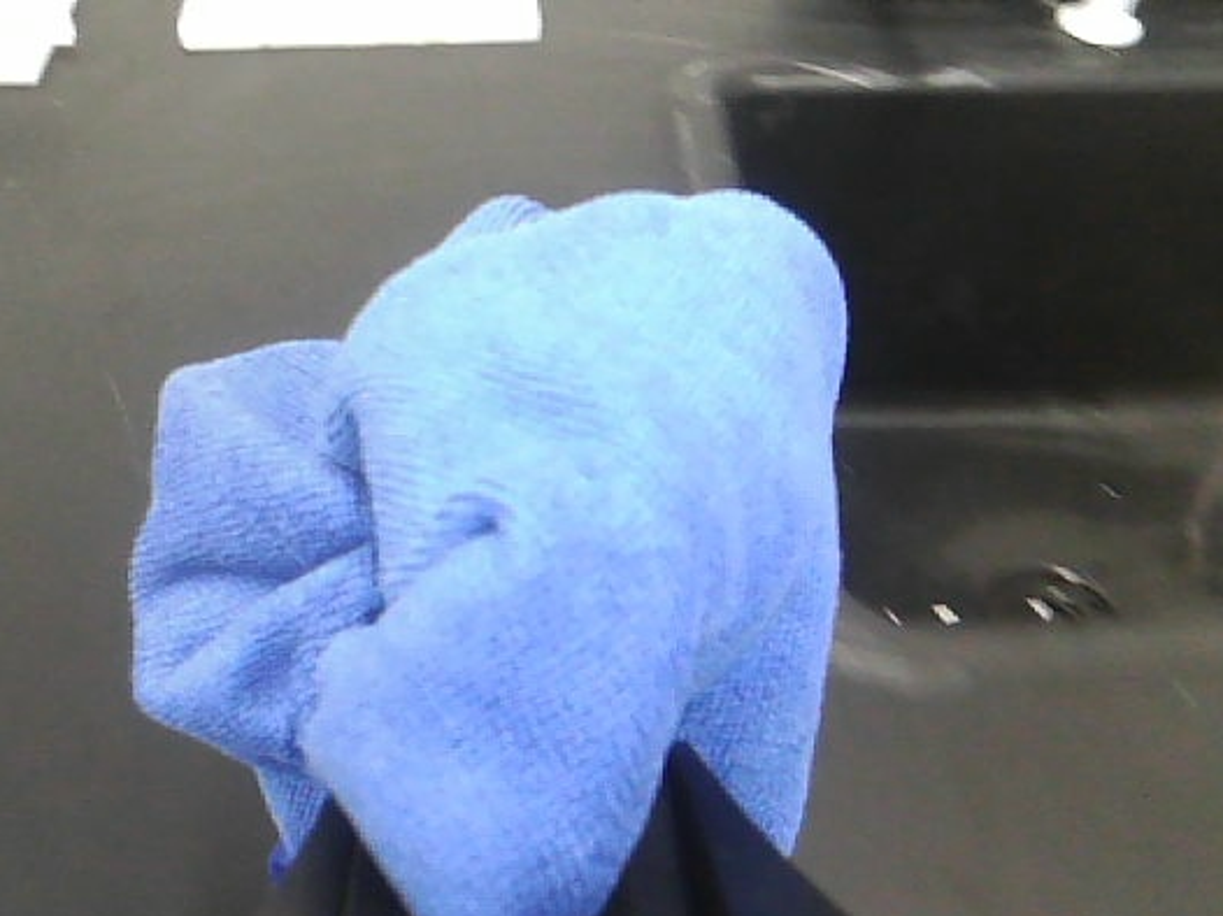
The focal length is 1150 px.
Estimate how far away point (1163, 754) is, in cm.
39.7
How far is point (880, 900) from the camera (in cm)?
36.4
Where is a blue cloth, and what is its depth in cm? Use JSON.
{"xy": [484, 547], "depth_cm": 9.6}
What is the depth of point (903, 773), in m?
0.392
